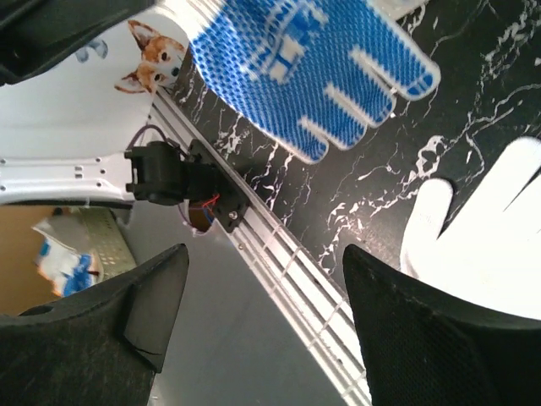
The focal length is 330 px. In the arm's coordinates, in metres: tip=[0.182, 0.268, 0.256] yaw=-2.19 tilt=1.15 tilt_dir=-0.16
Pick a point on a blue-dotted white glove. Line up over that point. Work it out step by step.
Blue-dotted white glove: pixel (299, 65)
Going straight down, the gripper lands at: (441, 245)
Gap right in the image ≈ 0.001 m
Gap up in the image ≈ 0.097 m
Image right, in the arm's axes = (cos(yaw), sin(yaw)) = (cos(-2.19), sin(-2.19)) = (-0.580, -0.814)
Image up, in the arm's axes = (-sin(yaw), cos(yaw)) = (0.814, -0.580)
Move = gap right × image right + gap up × image up = 0.001 × (-0.580, -0.814) + 0.097 × (0.814, -0.580) = (0.078, -0.057) m
Target = tip + move = (0.182, 0.268) + (0.078, -0.057) = (0.260, 0.211) m
Distance to move = √(0.078² + (-0.057)²) = 0.097 m
Lined up to begin with (within 0.02 m)? 0.097 ≥ 0.02, so no
